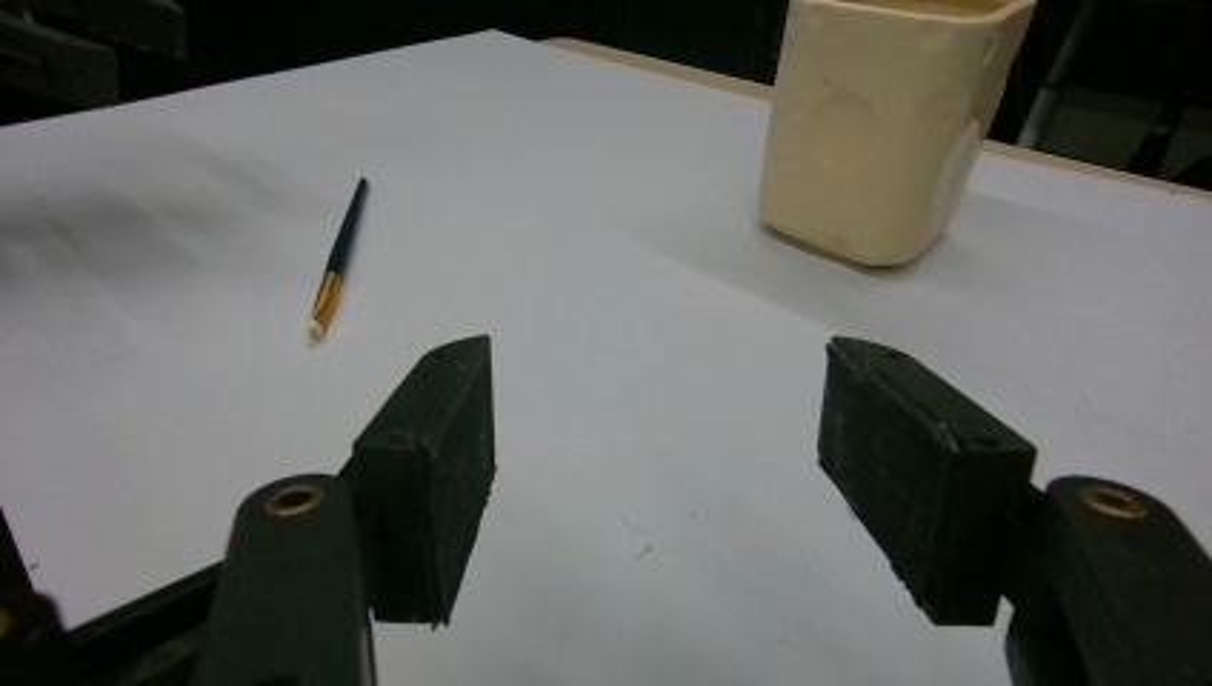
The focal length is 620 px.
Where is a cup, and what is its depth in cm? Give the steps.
Location: (890, 127)
Edges: (774, 101), (979, 139)
Apparent span = sqrt((979 - 774)^2 + (139 - 101)^2) = 208 px
Physical span ≈ 8.9 cm
Distance from the camera = focal length * physical span / apparent span = 620 * 8.9 / 208 = 26.5 cm
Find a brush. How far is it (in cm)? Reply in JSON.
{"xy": [338, 258], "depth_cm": 28.9}
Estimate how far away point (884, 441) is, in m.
0.09
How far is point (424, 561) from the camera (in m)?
0.07
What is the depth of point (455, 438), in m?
0.08
